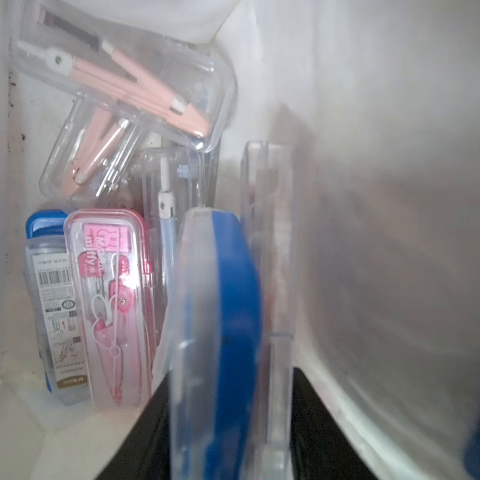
Could you check whether the blue barcoded case @ (x=51, y=291) is right or left of the gripper in this image?
Answer: Left
moving the pink case @ (x=112, y=308) right: does that increase its distance from the gripper?
Answer: Nope
Does forward motion of 40 mm put the gripper's fingertips on the far side of the point level with the blue barcoded case @ (x=51, y=291)?
Answer: Nope
